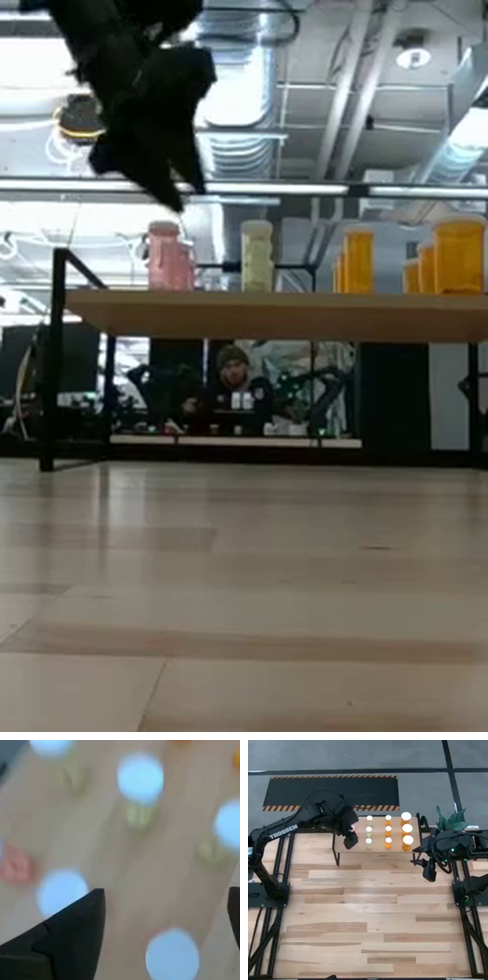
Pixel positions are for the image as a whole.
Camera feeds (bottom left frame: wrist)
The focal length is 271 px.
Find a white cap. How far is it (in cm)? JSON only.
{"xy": [172, 957], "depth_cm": 13.0}
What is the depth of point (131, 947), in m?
0.188
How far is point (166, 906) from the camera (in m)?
0.195
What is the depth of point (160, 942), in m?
0.131
